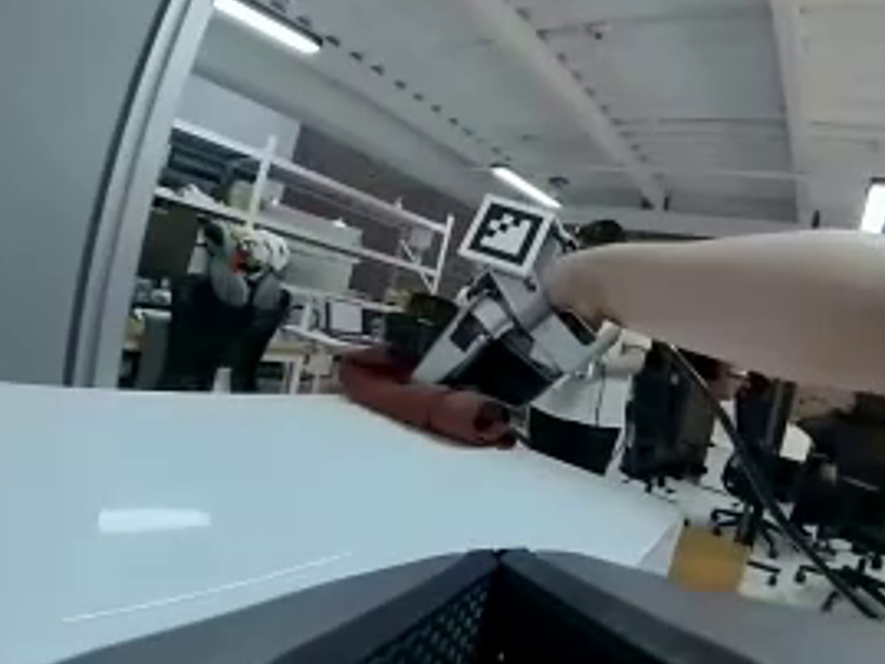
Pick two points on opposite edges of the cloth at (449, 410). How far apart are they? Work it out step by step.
Actual size ≈ 17.1 cm
Opposite edges: (339, 361), (516, 441)
Size in pixels = √((516 - 339)² + (441 - 361)²) = 194 px
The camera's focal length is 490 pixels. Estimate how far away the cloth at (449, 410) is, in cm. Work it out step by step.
Depth = focal length × actual size / size in pixels = 490 × 17.1 / 194 = 43.2 cm
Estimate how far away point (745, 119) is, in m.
3.23
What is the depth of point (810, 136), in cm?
313.1
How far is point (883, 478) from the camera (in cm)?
234.9
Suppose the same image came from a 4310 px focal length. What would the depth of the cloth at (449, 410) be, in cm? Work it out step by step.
Depth = focal length × actual size / size in pixels = 4310 × 17.1 / 194 = 379.9 cm
